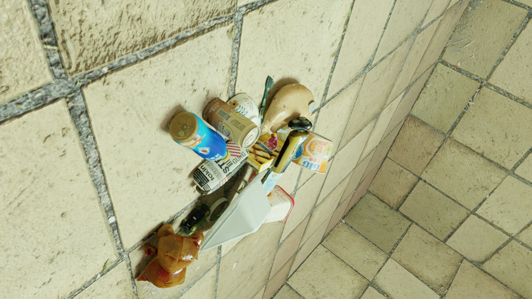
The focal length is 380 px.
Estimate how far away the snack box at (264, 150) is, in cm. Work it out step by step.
Endpoints: (277, 136), (250, 165)
Actual span ≈ 10.9 cm
Span in the image = √((277 − 250)² + (165 − 136)²) = 40 px
Distance from the camera = focal length × actual span ÷ span in the image = 380 × 10.9 ÷ 40 = 103.5 cm
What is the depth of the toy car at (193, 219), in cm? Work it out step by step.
Endpoints: (208, 206), (182, 232)
Actual span ≈ 9.7 cm
Span in the image = √((208 − 182)² + (232 − 206)²) = 37 px
Distance from the camera = focal length × actual span ÷ span in the image = 380 × 9.7 ÷ 37 = 99.6 cm
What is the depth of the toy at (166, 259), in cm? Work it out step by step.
Endpoints: (171, 224), (152, 284)
Actual span ≈ 15.8 cm
Span in the image = √((171 − 152)² + (284 − 224)²) = 63 px
Distance from the camera = focal length × actual span ÷ span in the image = 380 × 15.8 ÷ 63 = 95.3 cm
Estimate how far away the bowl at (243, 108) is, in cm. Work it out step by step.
Endpoints: (229, 98), (261, 123)
Actual span ≈ 9.3 cm
Span in the image = √((261 − 229)² + (123 − 98)²) = 41 px
Distance from the camera = focal length × actual span ÷ span in the image = 380 × 9.3 ÷ 41 = 86.2 cm
